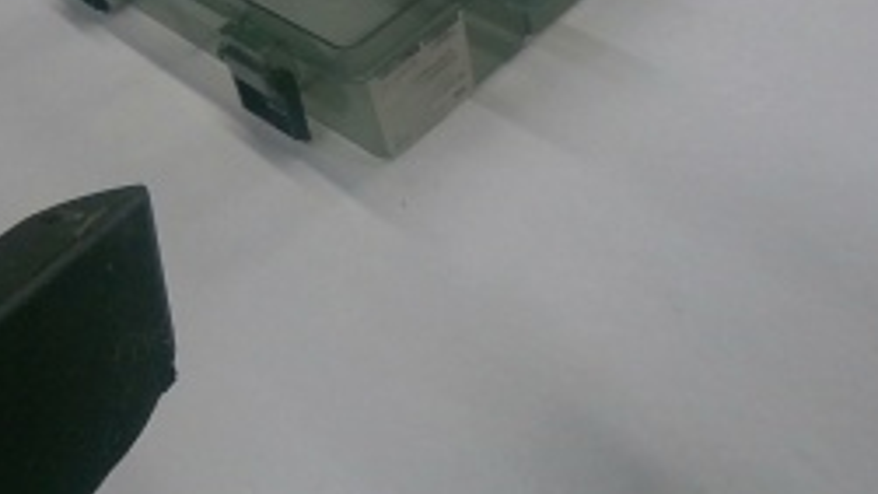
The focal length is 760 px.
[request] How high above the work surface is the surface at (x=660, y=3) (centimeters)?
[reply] 0.0cm
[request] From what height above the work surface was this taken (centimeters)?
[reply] 15.5cm
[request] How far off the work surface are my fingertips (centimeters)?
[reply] 6.1cm
